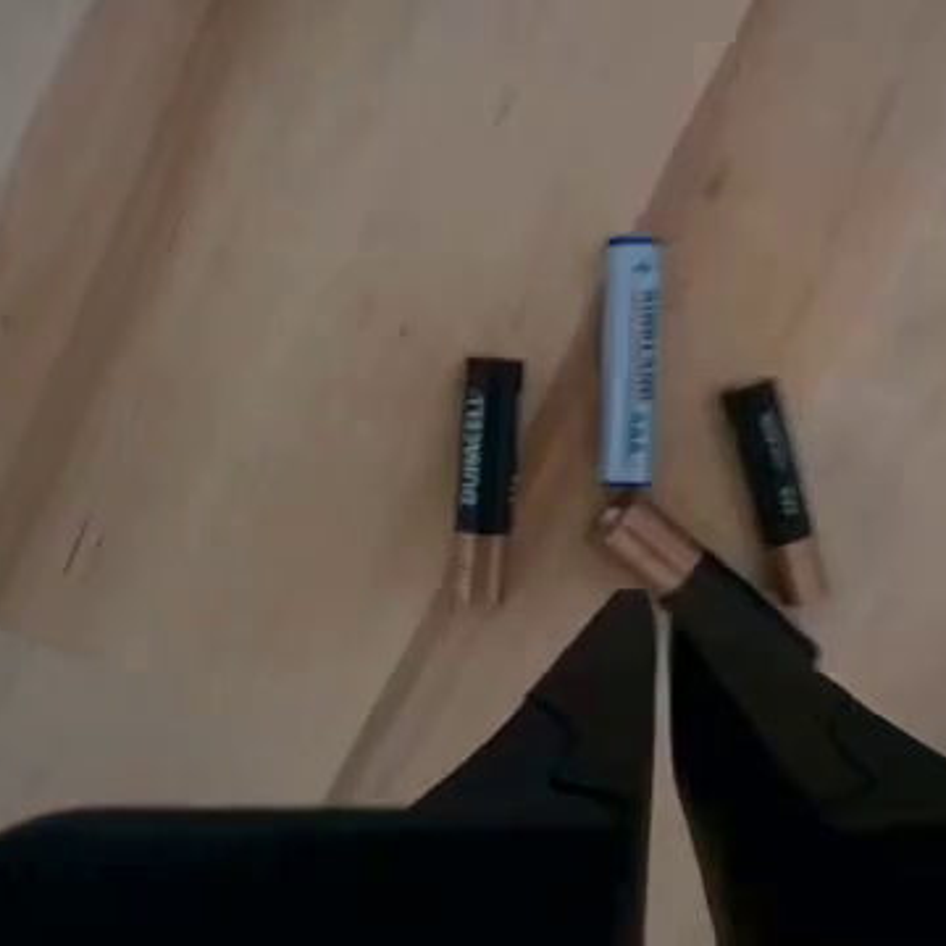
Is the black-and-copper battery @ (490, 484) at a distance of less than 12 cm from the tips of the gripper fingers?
yes
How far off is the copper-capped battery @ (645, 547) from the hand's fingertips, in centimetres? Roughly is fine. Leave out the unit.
4
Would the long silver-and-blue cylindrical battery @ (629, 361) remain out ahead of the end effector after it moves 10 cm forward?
no
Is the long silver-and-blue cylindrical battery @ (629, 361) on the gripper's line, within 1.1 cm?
no
